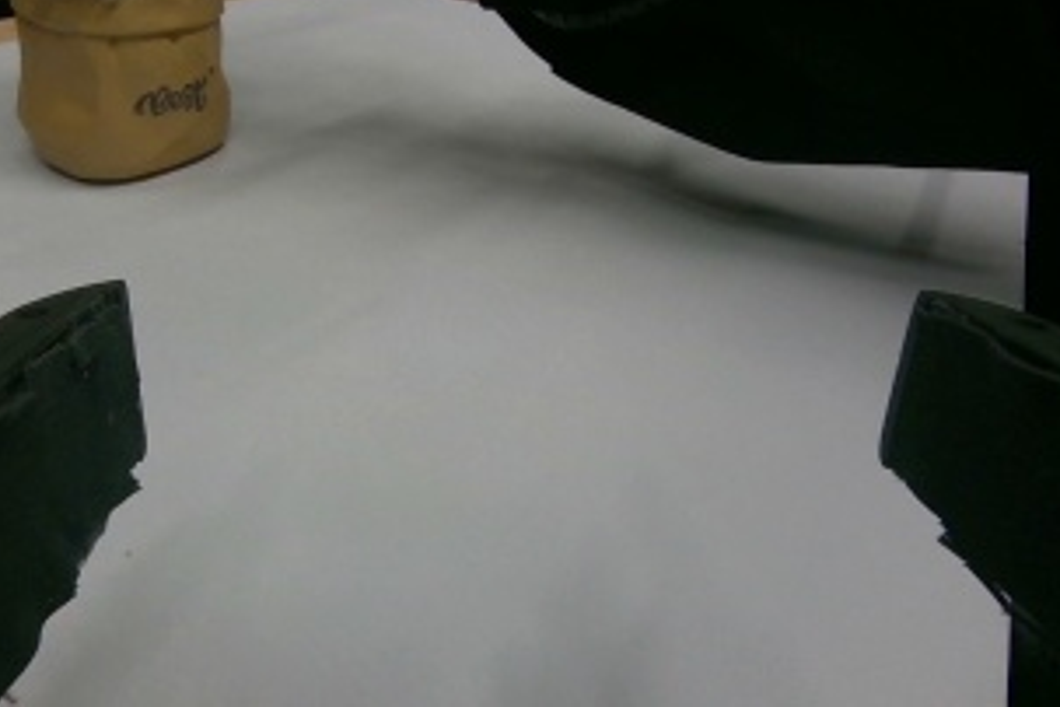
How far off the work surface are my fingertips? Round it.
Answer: 9 centimeters
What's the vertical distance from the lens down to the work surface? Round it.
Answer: 16 centimeters
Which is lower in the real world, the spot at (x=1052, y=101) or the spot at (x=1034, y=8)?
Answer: the spot at (x=1052, y=101)
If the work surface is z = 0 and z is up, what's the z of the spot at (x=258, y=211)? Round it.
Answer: 0 centimeters
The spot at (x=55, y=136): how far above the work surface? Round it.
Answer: 2 centimeters
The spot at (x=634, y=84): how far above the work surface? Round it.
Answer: 6 centimeters
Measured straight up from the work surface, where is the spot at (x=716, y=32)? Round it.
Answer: 9 centimeters
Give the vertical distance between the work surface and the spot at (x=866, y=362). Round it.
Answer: 0 centimeters
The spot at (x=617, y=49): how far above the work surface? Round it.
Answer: 7 centimeters
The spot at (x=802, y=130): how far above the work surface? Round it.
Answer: 6 centimeters
